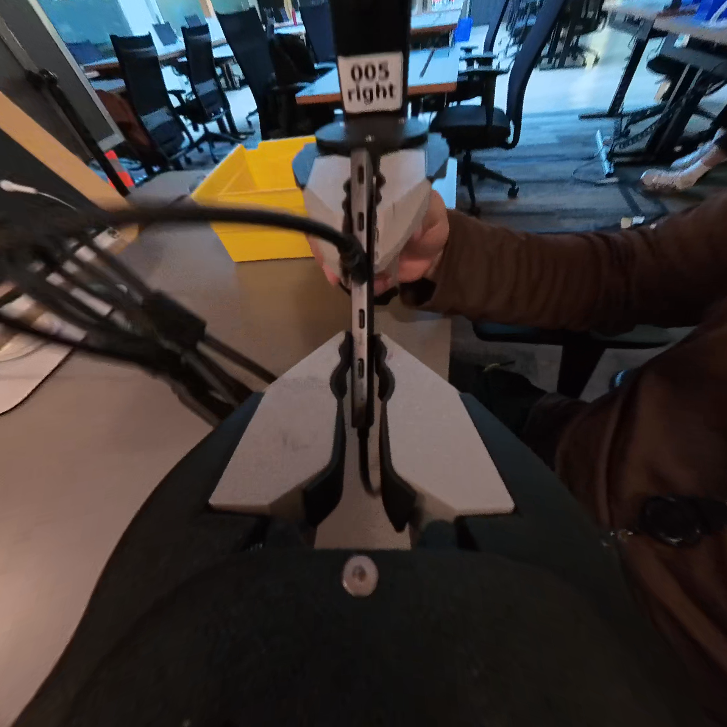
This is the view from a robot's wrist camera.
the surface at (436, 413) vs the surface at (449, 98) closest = the surface at (436, 413)
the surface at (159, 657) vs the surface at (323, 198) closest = the surface at (159, 657)
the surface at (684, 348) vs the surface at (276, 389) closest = the surface at (276, 389)
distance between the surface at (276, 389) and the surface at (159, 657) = 6.3cm
